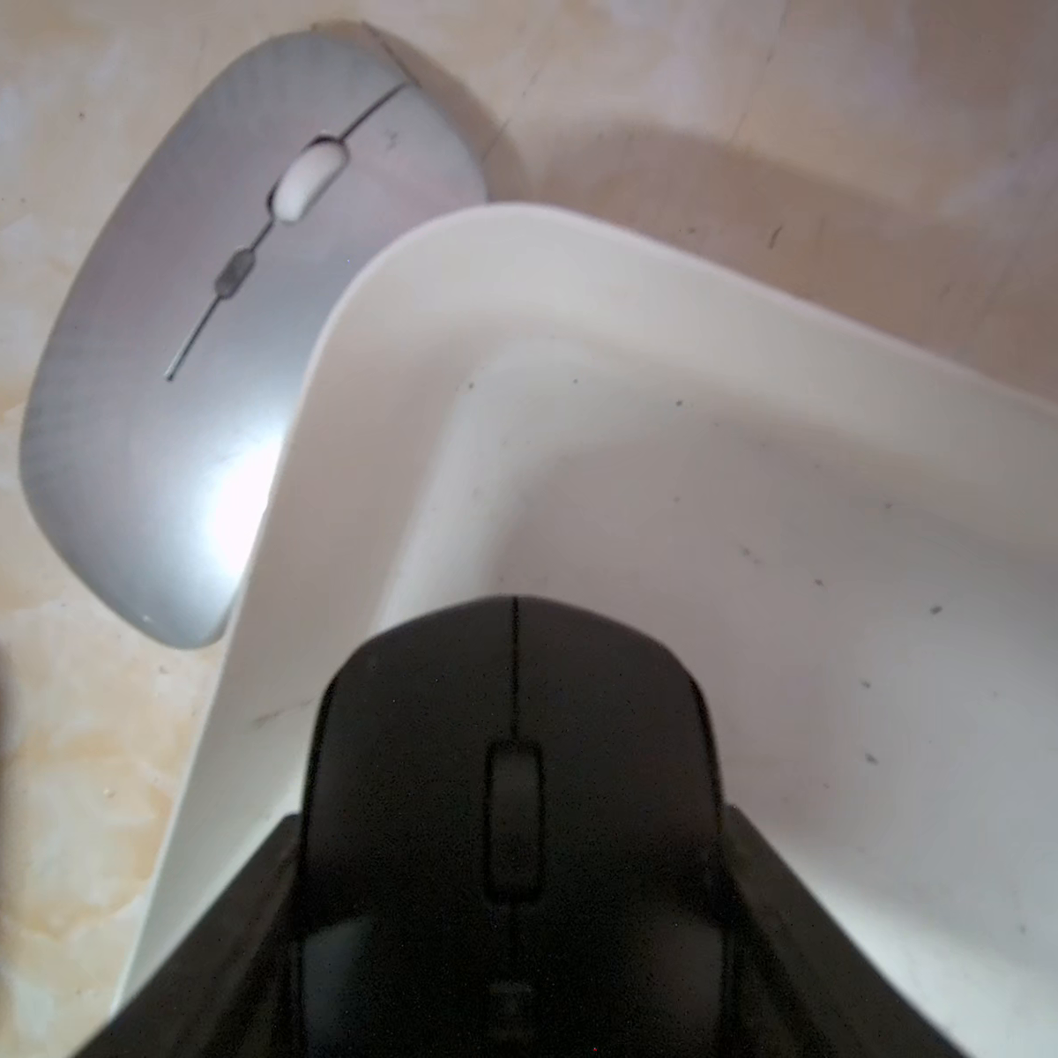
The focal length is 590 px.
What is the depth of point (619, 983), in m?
0.064
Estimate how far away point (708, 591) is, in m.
0.109
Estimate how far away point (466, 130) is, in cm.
11.3
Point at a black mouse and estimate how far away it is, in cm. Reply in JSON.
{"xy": [454, 861], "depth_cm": 6.7}
